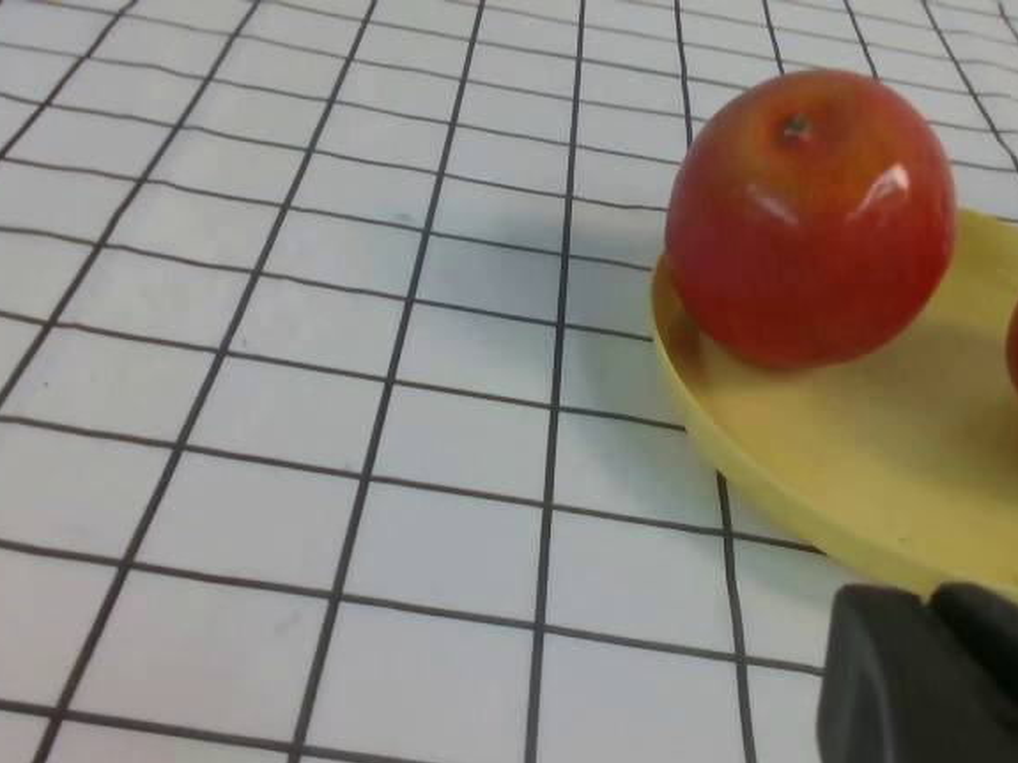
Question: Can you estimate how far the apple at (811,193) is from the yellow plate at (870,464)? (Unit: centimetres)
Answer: ~8.1cm

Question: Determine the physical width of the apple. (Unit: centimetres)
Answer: Around 7.7cm, I'd say.

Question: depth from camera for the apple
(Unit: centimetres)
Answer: It's about 27.9cm away.

